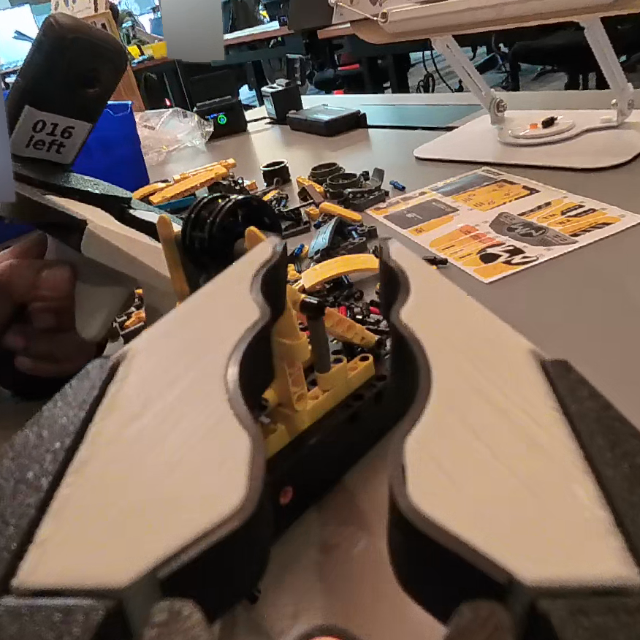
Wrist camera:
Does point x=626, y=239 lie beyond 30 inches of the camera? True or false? False.
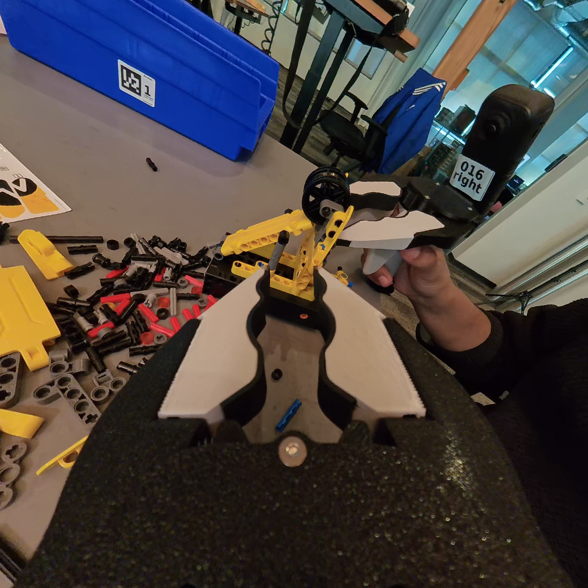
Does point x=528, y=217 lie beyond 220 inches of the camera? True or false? False.
